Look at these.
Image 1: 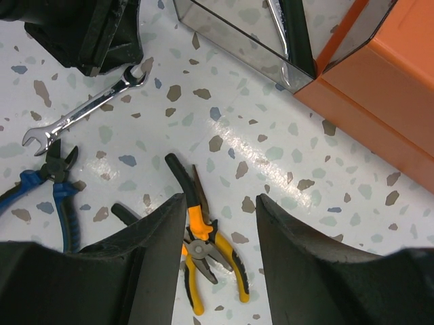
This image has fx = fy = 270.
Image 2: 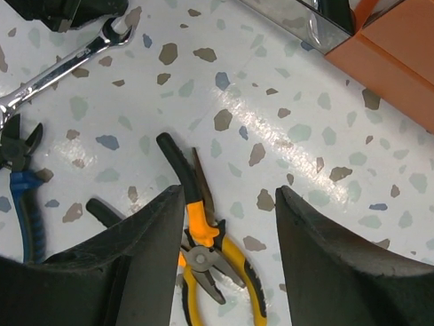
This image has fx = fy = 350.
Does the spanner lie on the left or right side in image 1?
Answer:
left
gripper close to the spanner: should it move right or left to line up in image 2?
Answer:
left
